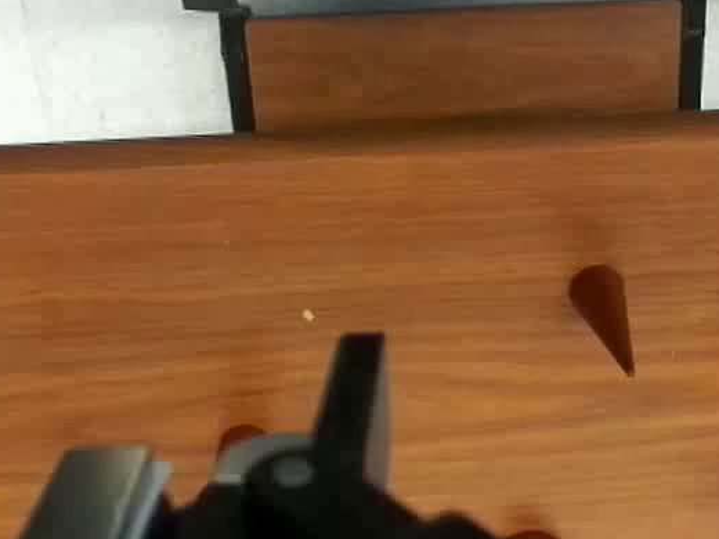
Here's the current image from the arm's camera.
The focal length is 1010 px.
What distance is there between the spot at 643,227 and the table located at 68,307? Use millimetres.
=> ~251 mm
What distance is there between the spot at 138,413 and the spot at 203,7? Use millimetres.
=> ~187 mm
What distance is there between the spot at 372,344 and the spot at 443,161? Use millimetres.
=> ~285 mm
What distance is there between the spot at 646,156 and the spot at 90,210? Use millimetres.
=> ~233 mm
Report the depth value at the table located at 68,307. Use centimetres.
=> ~46.0 cm
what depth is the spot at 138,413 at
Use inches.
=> ~18.9 in
